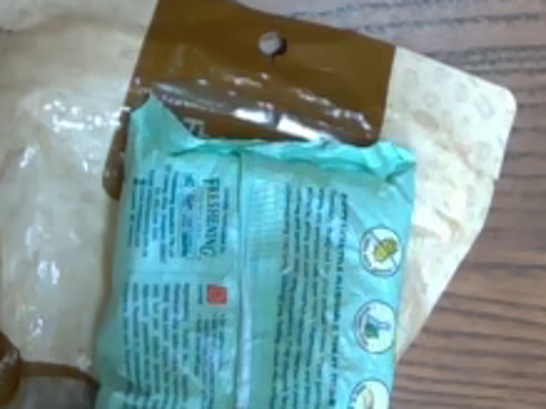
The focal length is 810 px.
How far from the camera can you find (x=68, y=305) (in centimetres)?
21.1

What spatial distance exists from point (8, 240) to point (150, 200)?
0.128ft

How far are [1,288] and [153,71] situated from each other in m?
0.067

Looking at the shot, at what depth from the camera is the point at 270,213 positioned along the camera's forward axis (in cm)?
20.1

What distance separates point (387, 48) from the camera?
0.770 ft

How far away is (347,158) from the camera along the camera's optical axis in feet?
0.707

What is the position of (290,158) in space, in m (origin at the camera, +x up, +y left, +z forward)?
(0.012, -0.005, 0.209)

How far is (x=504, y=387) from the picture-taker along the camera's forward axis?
0.265 m

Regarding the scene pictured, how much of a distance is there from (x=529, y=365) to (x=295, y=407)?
0.331 feet

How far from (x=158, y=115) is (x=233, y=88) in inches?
0.88

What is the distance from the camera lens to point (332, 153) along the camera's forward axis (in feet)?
0.707

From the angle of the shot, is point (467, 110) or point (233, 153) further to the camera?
point (467, 110)

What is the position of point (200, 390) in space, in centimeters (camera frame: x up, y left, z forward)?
(-4.6, 1.8, 20.5)

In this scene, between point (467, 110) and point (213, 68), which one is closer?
point (213, 68)

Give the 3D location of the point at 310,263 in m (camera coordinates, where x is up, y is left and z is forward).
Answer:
(-0.014, -0.010, 0.203)

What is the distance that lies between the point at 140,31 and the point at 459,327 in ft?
0.443

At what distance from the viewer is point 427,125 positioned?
0.238 meters

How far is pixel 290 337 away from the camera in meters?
0.203

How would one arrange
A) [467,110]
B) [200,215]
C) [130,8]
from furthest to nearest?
[467,110] → [130,8] → [200,215]

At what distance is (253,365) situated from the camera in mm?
204

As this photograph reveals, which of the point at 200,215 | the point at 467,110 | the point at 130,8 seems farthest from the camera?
the point at 467,110
